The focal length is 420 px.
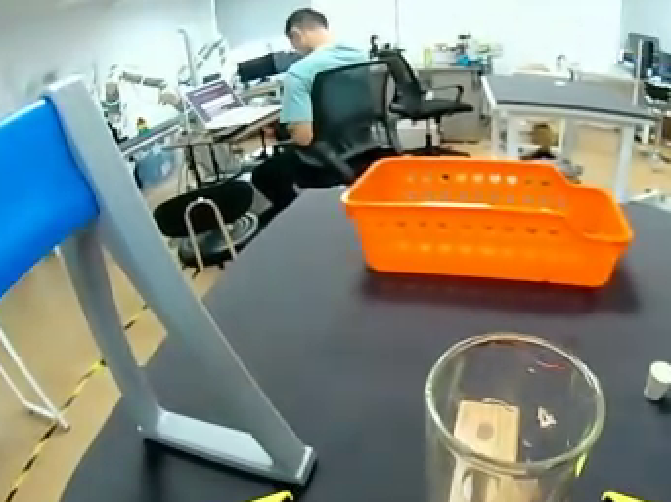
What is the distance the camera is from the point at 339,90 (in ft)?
5.443

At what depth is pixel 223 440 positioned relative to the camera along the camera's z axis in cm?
27.9

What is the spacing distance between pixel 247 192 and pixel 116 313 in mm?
1038

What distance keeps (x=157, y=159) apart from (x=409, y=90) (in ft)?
10.800

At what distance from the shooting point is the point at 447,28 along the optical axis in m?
4.365

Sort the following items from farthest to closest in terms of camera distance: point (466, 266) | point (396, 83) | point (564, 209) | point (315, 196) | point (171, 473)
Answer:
point (396, 83), point (315, 196), point (564, 209), point (466, 266), point (171, 473)

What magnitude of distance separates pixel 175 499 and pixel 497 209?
363 mm

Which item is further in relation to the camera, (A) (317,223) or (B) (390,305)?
(A) (317,223)

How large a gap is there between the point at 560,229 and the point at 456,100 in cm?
288.0

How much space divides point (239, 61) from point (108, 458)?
6.258 meters

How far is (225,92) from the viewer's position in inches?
84.47

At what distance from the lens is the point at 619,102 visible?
61.14 inches

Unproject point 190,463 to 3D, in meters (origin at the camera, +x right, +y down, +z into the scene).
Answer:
(-0.122, 0.153, 0.280)

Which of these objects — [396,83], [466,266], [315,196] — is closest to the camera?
[466,266]

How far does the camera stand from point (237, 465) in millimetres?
264

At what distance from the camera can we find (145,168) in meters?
4.571

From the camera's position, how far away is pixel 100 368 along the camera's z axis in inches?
69.23

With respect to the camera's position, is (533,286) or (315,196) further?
(315,196)

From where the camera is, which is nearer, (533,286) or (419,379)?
(419,379)

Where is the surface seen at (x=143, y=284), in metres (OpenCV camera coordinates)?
(-0.095, 0.011, 0.190)

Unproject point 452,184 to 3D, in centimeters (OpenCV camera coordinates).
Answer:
(14.3, -8.7, 50.8)

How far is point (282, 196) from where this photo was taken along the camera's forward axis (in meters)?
2.013

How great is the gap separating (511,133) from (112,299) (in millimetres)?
1651
